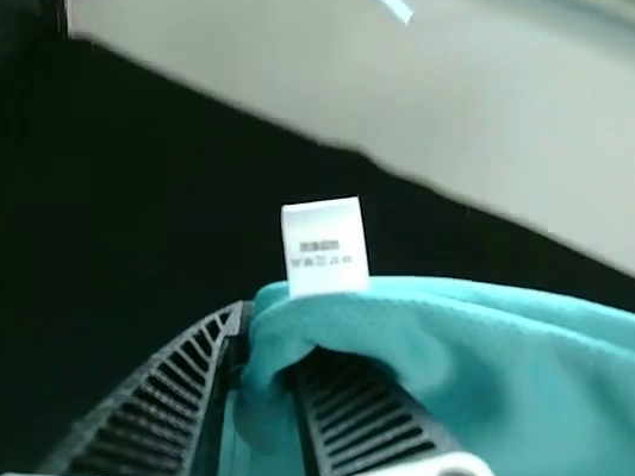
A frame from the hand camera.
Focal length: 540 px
Prompt: In this picture, how far from the camera is the spot at (256, 89) (centimetres)?
Response: It's about 63.7cm away.

Prompt: In this picture, how far from the camera is the spot at (537, 81) (centimetres)?
Response: It's about 55.1cm away.

Prompt: In this picture, how far from the camera is the spot at (431, 75) (centimetres)?
Response: It's about 57.2cm away.

Prompt: In this picture, how far from the camera is the spot at (567, 113) (centimetres)?
Response: It's about 56.2cm away.

Prompt: In this picture, how far from the camera is the spot at (253, 63) (centimetres)?
Response: It's about 62.0cm away.

Prompt: In this picture, how far from the camera is the spot at (186, 60) (centimetres)?
Response: It's about 63.9cm away.

